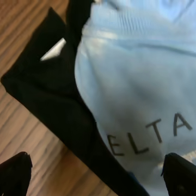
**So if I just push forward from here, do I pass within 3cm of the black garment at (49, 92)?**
no

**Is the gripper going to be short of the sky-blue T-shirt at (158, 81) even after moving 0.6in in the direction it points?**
yes

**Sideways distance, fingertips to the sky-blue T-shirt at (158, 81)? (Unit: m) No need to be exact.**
right 0.04m

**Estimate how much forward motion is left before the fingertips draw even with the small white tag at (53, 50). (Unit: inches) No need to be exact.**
approximately 3in

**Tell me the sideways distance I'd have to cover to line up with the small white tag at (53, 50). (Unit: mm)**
left 37mm

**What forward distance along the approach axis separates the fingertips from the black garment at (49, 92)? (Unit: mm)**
approximately 62mm

